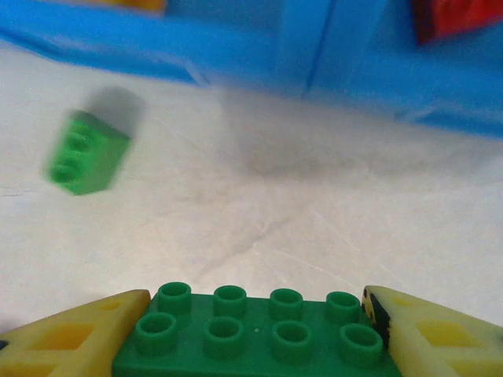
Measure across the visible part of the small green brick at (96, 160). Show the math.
Physical span ≈ 3.0 cm
Edge pixels: (59, 143), (116, 170)
Apparent span = √((116 − 59)² + (170 − 143)²) = 63 px
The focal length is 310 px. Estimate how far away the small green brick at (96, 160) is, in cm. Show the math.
Distance from the camera = focal length × physical span ÷ apparent span = 310 × 3.0 ÷ 63 = 14.8 cm
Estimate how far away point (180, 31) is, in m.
0.10
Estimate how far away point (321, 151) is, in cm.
15.8
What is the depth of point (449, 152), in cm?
15.3
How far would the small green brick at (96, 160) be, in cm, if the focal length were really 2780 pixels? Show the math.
Distance from the camera = focal length × physical span ÷ apparent span = 2780 × 3.0 ÷ 63 = 132.4 cm
